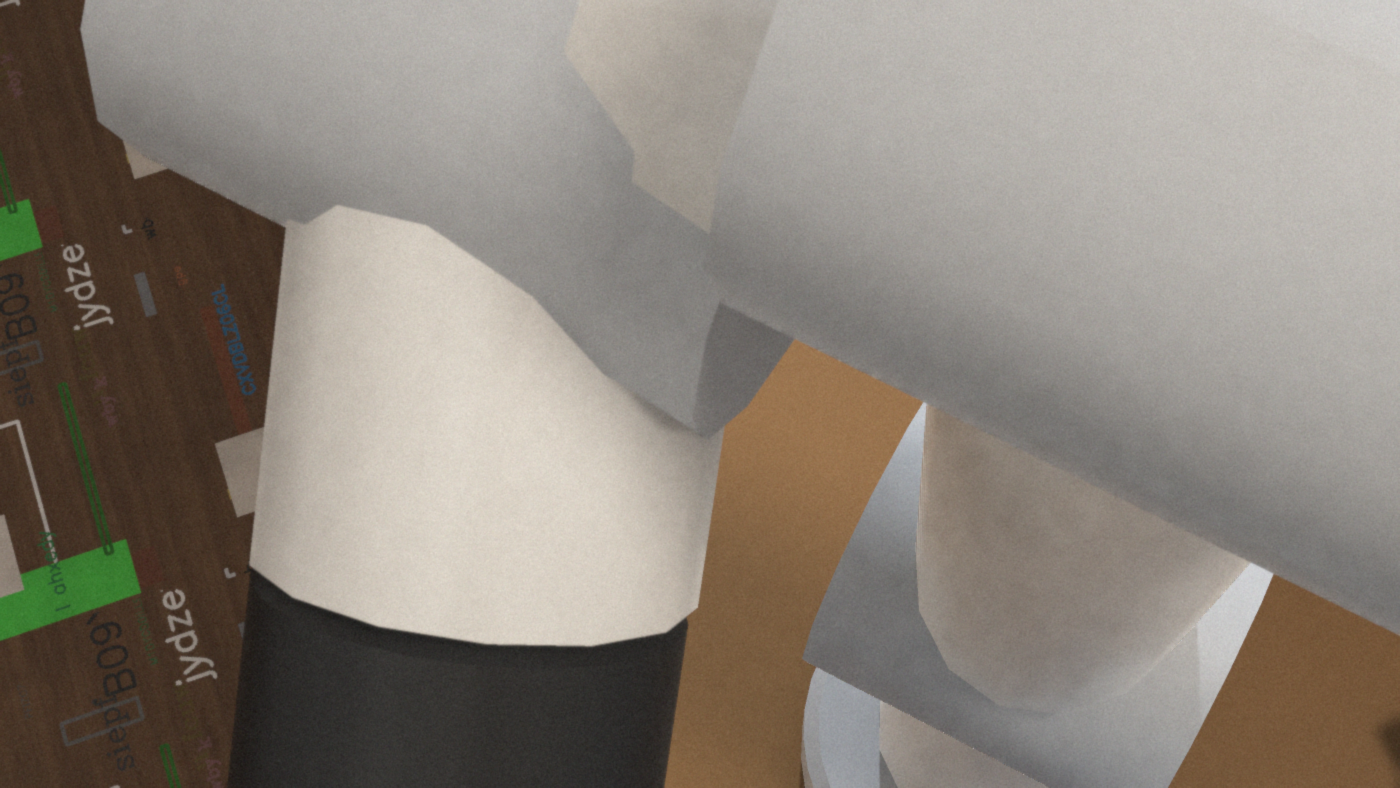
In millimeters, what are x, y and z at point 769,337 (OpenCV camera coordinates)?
(9, -7, 290)

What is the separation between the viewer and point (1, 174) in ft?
5.056

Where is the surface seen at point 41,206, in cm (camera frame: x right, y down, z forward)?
(-42.6, -12.1, 153.3)

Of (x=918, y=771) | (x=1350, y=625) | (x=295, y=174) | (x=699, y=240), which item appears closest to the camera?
(x=699, y=240)

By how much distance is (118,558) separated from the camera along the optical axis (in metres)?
1.450

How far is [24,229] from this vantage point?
152.7cm

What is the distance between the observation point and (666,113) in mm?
242

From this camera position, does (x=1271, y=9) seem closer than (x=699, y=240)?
Yes

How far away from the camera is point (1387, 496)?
206 mm

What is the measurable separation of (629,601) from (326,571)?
36 mm

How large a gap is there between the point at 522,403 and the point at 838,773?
394 mm

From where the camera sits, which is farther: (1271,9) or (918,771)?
(918,771)

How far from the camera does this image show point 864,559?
490 mm

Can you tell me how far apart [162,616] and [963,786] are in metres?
0.937

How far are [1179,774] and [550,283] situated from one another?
1.509 feet

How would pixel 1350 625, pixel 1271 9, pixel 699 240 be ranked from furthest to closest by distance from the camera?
pixel 1350 625, pixel 699 240, pixel 1271 9

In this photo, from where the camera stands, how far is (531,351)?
26.5 cm

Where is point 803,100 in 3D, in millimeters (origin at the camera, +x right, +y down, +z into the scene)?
(9, -26, 211)

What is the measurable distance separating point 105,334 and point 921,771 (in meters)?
1.007

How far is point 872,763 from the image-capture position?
643mm

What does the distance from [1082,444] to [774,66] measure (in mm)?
46

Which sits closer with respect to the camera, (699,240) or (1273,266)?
(1273,266)

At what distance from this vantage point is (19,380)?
4.892ft
